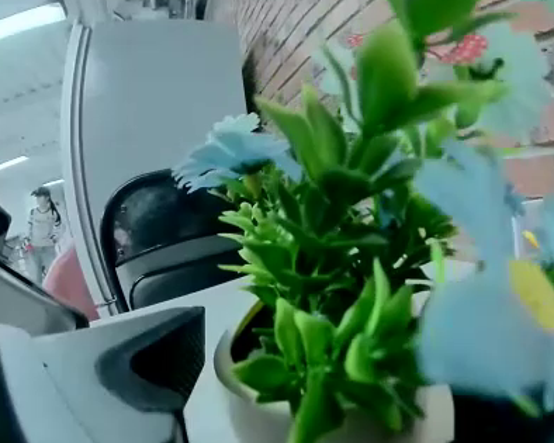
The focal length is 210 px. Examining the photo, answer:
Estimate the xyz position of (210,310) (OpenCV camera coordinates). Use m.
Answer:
(-0.094, 0.120, 0.283)

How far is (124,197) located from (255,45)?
2.223 ft

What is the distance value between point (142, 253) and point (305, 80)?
0.58 metres

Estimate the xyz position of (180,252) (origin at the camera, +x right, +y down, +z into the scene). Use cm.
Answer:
(-25.8, 8.3, 56.0)

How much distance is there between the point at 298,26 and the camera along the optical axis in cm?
42.0

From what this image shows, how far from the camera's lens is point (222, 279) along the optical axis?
597mm

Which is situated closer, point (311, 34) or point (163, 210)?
point (311, 34)

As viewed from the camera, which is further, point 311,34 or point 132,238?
point 132,238

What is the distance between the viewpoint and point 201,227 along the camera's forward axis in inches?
22.40

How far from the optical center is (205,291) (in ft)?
1.15

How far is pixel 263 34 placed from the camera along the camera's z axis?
0.59 metres

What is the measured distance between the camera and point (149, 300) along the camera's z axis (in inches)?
20.46

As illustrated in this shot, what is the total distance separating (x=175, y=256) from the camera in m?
0.56

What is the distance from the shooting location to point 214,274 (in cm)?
59.1

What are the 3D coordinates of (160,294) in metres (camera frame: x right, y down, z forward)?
(-0.308, 0.191, 0.532)

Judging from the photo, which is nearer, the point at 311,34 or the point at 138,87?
the point at 311,34

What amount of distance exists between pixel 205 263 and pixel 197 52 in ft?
2.13

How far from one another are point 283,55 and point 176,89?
0.33 metres

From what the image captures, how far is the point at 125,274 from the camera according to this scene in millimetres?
508

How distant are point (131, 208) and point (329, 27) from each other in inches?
24.38

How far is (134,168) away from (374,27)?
62.9cm
